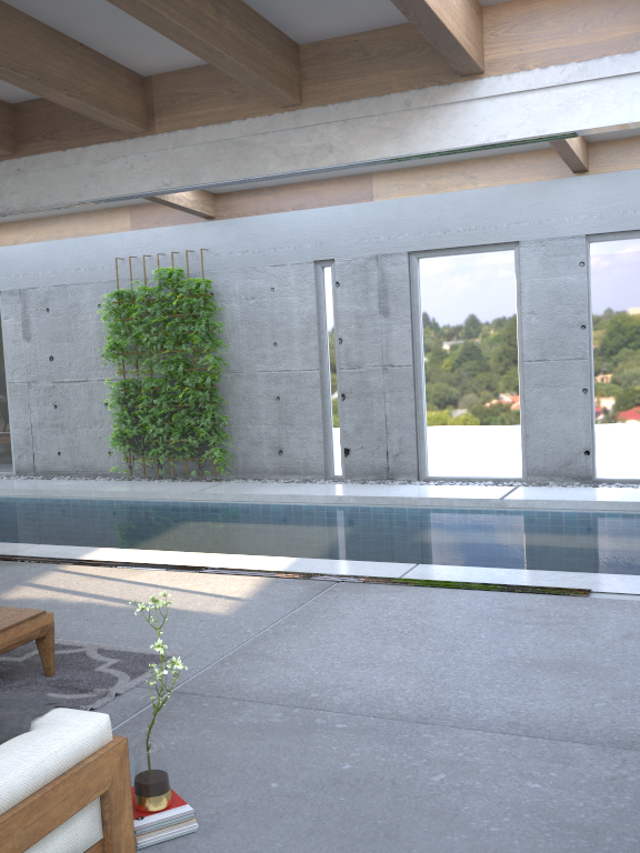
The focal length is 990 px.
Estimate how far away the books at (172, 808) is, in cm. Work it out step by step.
Edges: (132, 815), (192, 808)
Physical size ≈ 20.8 cm
Size in the image = √((192 - 132)² + (815 - 808)²) = 60 px
Distance from the camera = focal length · physical size / size in the image = 990 · 20.8 / 60 = 343.2 cm
